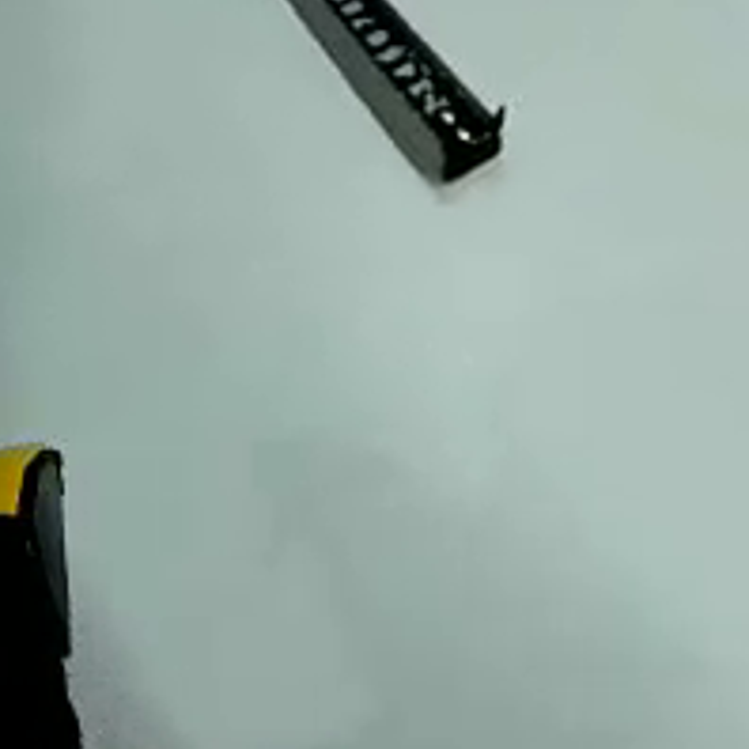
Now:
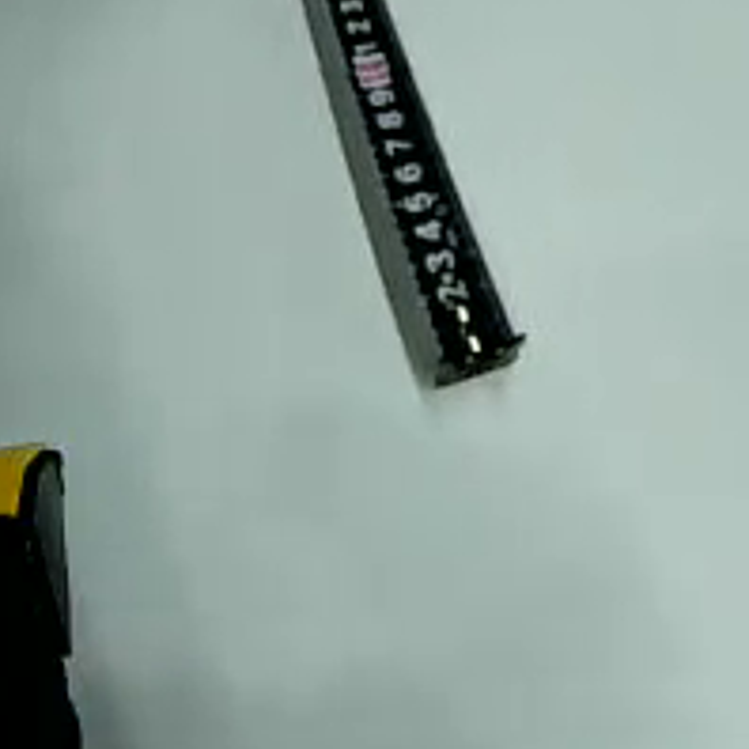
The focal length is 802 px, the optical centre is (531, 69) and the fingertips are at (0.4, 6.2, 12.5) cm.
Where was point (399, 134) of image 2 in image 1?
[371, 26]
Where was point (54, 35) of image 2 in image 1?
[46, 25]
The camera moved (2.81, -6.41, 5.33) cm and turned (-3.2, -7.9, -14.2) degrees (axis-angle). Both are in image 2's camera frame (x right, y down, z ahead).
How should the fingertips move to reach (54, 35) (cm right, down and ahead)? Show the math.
Match in image 1: (46, 25)
Lens distortion: large, but it mostly cancels out here
Corrected for the turn = (46, 25) rotated by (3.2, 7.9, 14.2) degrees = (211, -113)
Shift in x = 211 - 54 = 157 px
Pixels from centre = 211 - 531 = -320 px
Depth = (focal length * move right - pixels from centre * move ahead) / shift = (802 * 2.81 - (-320) * 5.33) / 157 = (2253.62 - (-1705.6)) / 157 = 3959.22 / 157 = 25.2 cm
Right of the camera: about -17.1 cm
Down from the camera: about -1.2 cm
From the fingertips = (right, down, depth) - fingertips = (-17.1, -1.2, 25.2) - (0.4, 6.2, 12.5) = (-17.5, -7.4, 12.7) cm
Between the fingers? no
